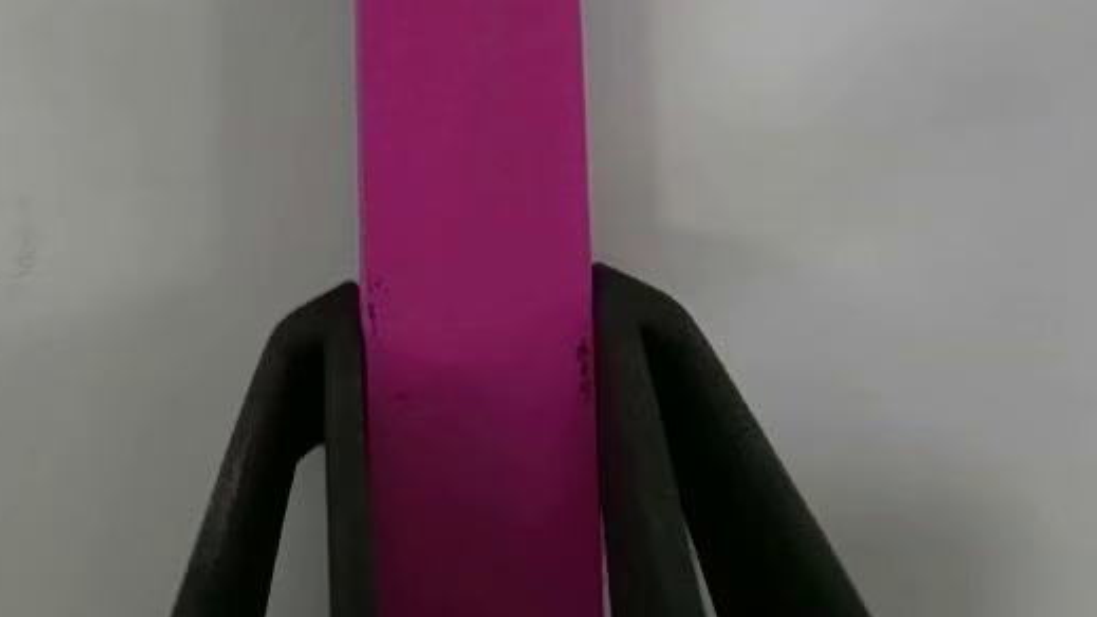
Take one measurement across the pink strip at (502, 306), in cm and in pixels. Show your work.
Real span ≈ 2.0 cm
Endpoints: (358, 313), (592, 303)
Apparent span = √((592 − 358)² + (313 − 303)²) = 234 px
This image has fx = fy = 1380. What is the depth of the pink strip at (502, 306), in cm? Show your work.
Distance from the camera = focal length × real span / apparent span = 1380 × 2.0 / 234 = 11.8 cm
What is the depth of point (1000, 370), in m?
0.133
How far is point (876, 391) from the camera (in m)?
0.132
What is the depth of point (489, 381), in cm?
11.8
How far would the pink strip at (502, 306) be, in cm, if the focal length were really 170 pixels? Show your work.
Distance from the camera = focal length × real span / apparent span = 170 × 2.0 / 234 = 1.5 cm
